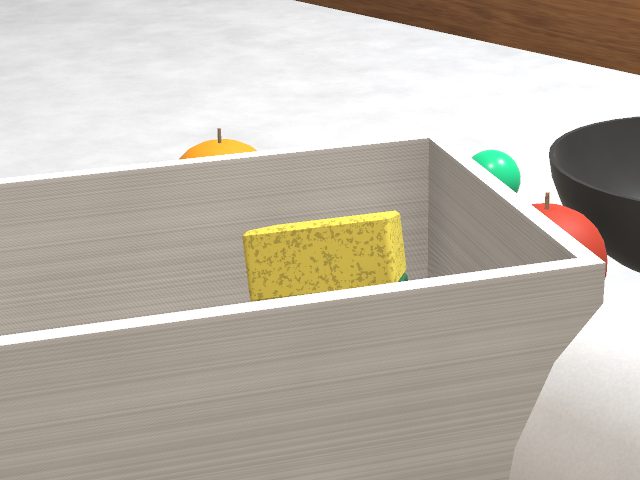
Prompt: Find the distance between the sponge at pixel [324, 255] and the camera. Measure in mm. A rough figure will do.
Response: 570 mm

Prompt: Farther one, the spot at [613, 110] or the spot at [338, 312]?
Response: the spot at [613, 110]

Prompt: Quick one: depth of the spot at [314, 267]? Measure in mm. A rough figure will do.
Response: 571 mm

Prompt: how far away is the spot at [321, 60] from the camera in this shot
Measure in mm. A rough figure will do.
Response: 1384 mm

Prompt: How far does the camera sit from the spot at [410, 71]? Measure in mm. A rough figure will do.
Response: 1332 mm

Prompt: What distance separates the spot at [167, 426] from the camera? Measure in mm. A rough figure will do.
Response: 516 mm

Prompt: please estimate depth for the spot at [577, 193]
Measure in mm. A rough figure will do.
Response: 793 mm

